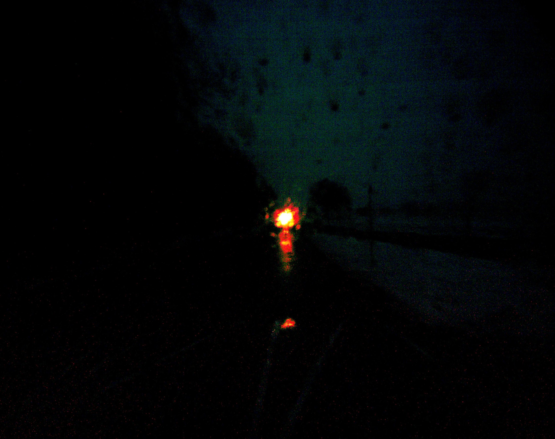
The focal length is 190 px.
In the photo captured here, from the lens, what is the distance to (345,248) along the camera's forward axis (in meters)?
8.87

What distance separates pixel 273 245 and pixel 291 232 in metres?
8.71

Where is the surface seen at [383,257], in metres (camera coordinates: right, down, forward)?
(3.56, 1.21, 6.62)

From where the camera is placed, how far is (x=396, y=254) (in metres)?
7.04

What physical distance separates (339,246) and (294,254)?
231 centimetres

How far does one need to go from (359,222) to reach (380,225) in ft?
14.8

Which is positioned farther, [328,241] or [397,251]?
[328,241]

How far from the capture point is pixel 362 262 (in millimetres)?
6209

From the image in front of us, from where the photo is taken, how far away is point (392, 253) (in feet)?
23.8

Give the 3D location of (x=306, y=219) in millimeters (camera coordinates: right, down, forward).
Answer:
(8101, -561, 55498)

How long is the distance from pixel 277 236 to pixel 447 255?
38.9 ft

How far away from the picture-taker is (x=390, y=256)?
681cm

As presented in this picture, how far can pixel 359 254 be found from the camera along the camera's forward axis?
725 centimetres

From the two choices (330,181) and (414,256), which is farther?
(330,181)

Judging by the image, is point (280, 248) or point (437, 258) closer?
point (437, 258)

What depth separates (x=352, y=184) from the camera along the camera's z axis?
2341 centimetres

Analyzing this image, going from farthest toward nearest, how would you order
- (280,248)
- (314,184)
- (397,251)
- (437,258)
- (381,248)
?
(314,184) > (280,248) > (381,248) > (397,251) > (437,258)

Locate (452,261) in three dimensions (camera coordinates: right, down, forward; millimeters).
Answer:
(5184, 1197, 5814)

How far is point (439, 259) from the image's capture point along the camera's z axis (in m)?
6.02

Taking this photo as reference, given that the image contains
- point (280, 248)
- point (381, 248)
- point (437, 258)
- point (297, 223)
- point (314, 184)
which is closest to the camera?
point (437, 258)

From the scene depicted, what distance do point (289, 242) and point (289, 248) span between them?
8.09 ft

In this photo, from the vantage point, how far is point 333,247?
941cm

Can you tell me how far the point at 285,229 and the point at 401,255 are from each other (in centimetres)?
1935
